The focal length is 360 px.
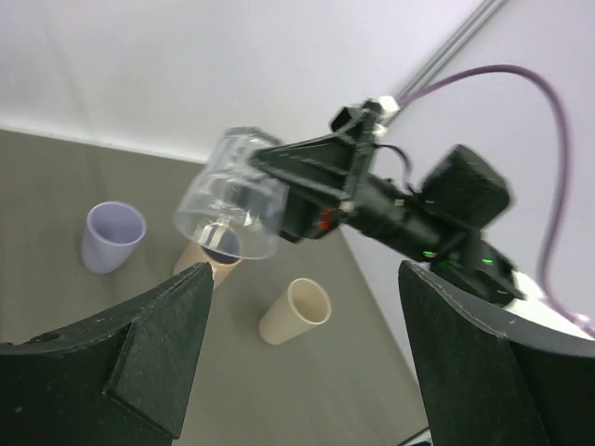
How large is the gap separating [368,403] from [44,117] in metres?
0.836

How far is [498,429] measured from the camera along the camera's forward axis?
73mm

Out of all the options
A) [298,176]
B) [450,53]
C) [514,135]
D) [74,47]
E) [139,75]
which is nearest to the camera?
[298,176]

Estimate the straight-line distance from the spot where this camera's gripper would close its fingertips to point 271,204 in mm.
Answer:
142

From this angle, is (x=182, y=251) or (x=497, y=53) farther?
(x=497, y=53)

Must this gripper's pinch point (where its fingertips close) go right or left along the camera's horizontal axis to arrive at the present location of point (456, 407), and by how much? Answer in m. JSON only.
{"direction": "right", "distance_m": 0.038}

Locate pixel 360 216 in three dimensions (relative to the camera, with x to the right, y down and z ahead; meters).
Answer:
(0.054, -0.007, 0.340)

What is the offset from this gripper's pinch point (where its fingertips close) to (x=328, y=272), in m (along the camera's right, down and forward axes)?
(0.065, 0.104, 0.763)

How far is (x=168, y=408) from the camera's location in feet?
0.338

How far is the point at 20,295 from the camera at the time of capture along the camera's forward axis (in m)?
0.494

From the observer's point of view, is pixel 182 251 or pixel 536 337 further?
pixel 182 251

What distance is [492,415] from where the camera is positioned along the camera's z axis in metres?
0.073

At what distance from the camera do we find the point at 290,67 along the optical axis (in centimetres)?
78.6

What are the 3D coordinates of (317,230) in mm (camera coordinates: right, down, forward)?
(14, 7, 340)

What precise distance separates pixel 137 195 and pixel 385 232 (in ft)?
1.786

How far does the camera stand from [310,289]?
26.26 inches

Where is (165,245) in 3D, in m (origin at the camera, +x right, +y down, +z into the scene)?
(-0.255, 0.042, 0.679)

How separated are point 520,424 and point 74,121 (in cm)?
82.6

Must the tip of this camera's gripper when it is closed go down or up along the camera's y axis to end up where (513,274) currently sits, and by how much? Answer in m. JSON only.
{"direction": "down", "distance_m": 0.033}

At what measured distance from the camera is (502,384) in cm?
6.9

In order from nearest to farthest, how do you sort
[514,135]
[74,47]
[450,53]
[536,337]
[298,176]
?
[536,337] < [298,176] < [74,47] < [514,135] < [450,53]

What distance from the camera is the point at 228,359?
61.6 cm

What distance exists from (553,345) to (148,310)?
3.53 inches

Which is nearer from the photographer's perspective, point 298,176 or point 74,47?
point 298,176

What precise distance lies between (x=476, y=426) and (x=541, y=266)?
0.784 meters

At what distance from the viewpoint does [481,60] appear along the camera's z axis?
84.1 cm

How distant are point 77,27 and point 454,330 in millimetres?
710
